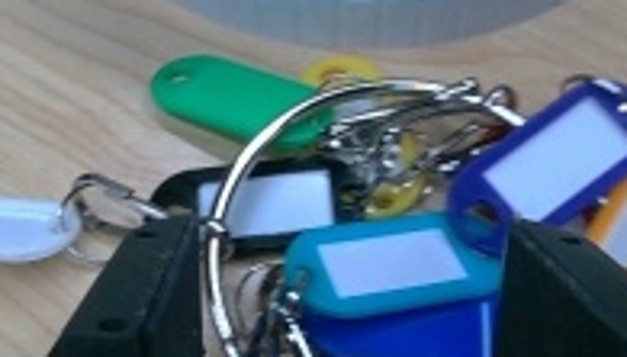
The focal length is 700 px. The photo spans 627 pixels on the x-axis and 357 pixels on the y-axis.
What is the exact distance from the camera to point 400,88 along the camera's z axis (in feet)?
0.525

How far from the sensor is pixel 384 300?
0.429 ft

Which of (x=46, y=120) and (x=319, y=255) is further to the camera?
(x=46, y=120)

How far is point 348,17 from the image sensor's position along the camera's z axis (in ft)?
0.581

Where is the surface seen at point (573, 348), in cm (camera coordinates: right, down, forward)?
(3.0, 2.0, 8.0)

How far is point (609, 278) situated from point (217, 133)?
10.3cm

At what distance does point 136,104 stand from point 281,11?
43 mm

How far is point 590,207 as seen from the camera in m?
0.143

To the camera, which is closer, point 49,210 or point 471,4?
point 49,210

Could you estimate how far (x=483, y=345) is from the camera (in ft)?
0.428

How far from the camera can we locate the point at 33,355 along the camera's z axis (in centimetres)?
13.5

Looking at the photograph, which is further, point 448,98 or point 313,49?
point 313,49

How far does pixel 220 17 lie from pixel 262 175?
5.7cm

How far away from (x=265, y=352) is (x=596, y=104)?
0.280 feet

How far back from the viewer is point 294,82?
0.167 m

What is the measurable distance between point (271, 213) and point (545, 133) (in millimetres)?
59

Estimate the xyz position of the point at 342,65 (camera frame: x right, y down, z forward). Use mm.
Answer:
(7, -27, 177)

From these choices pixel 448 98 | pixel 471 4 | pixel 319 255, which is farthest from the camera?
pixel 471 4

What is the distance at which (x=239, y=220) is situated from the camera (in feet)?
0.480

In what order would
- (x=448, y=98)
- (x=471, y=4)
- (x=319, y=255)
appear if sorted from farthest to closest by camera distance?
(x=471, y=4) > (x=448, y=98) > (x=319, y=255)

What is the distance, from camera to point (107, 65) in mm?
182

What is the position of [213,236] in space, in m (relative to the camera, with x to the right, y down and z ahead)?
(-0.020, 0.012, 0.138)
